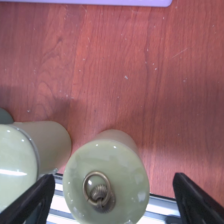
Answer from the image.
Getting the fingertips onto the olive-green glazed tea canister at (106, 161) requires moving 0.008 m left, 0.008 m up and 0.011 m forward.
